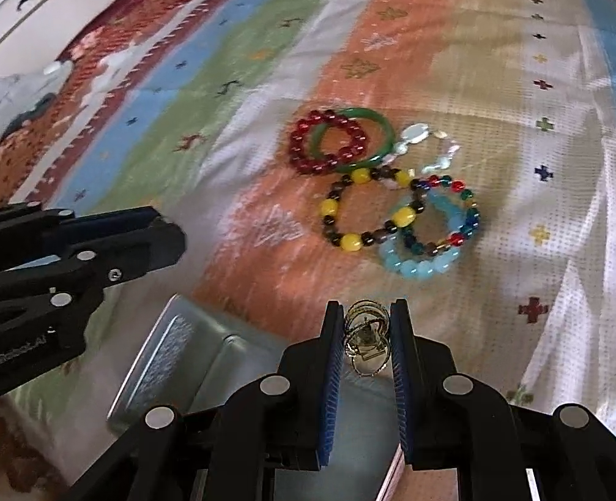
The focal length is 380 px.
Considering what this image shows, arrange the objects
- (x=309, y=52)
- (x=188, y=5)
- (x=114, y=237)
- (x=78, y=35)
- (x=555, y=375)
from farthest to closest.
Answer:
(x=78, y=35)
(x=188, y=5)
(x=309, y=52)
(x=555, y=375)
(x=114, y=237)

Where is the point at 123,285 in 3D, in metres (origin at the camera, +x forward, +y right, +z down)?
(0.290, -0.157, 0.031)

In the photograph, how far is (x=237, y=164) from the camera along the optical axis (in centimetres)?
33.1

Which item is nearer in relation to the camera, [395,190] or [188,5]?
[395,190]

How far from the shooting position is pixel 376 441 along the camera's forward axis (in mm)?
189

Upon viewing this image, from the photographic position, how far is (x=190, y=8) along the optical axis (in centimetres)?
59.6

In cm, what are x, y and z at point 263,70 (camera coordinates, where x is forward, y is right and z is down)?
(40.2, -5.8, -20.6)

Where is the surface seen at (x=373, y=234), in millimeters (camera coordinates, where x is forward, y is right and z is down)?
(251, 44, -10)

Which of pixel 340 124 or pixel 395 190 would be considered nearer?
pixel 395 190

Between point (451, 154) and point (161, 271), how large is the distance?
250 millimetres

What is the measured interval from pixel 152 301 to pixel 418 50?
0.361 meters

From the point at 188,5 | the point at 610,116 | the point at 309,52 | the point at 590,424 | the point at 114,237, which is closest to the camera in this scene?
the point at 590,424

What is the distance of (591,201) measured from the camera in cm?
21.8

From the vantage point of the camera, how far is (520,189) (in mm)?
243

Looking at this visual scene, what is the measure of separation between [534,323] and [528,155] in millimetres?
141

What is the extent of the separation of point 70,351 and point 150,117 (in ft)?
1.305

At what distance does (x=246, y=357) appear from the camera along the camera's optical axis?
0.779ft

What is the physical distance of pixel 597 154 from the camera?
0.233 meters

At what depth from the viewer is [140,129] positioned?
409mm

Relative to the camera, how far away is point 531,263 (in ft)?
0.711

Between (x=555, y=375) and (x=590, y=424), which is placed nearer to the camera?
(x=590, y=424)

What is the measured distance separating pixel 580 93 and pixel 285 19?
398 mm

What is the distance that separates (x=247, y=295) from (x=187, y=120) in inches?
9.15
